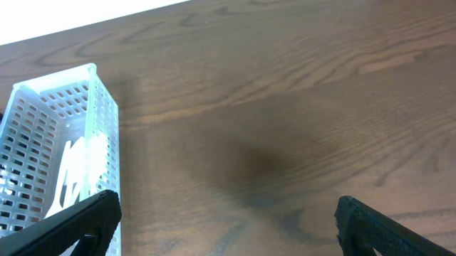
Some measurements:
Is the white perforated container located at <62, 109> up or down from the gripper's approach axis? Down
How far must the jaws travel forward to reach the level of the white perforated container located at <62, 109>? 284 mm
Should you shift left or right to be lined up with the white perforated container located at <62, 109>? Left
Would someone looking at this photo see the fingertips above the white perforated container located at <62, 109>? No
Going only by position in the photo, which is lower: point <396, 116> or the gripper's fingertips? The gripper's fingertips
